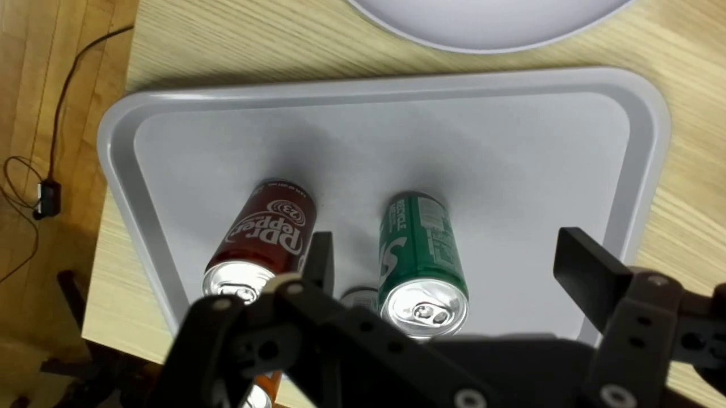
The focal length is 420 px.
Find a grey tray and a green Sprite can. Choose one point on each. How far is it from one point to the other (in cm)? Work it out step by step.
Grey tray: at (511, 93), depth ≈ 28.2 cm
Green Sprite can: at (422, 243), depth ≈ 26.3 cm
Difference across the image ≈ 11.9 cm
Depth difference = 28.2 − 26.3 = 1.9 cm
Total distance = √(difference across the image² + depth difference²) = √(11.9² + 1.9²) = 12.1 cm
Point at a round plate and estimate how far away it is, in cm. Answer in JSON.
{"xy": [493, 25], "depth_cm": 26.4}
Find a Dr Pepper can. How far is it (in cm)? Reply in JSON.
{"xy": [270, 229], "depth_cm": 27.1}
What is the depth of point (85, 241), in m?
1.285
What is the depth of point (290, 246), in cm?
27.0
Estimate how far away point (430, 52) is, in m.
0.279
